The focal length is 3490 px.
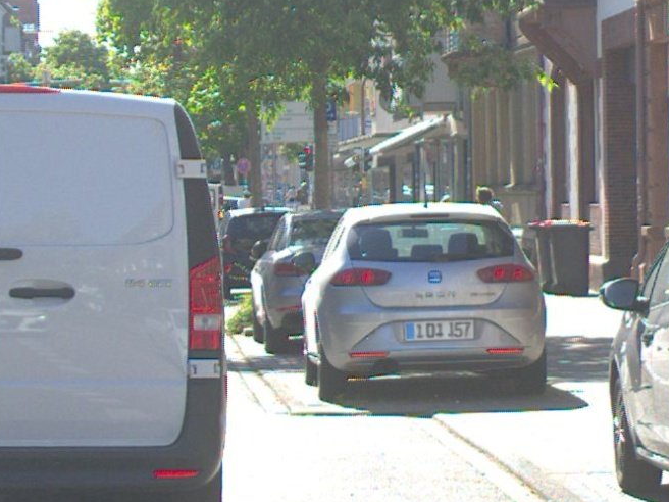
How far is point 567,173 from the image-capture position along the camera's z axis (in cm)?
5863

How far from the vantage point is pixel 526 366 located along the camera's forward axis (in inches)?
1035

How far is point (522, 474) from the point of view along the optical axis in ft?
61.0

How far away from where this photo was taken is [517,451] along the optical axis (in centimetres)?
2043

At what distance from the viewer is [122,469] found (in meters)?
13.1

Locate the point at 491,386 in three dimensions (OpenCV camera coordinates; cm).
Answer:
(122, 105, 2735)

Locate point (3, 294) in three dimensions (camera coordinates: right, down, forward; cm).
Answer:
(-123, 16, 1300)

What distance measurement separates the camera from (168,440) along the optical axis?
13.2 meters

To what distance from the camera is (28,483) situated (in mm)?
13053

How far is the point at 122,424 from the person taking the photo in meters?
13.2

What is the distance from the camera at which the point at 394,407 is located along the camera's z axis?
24634 mm
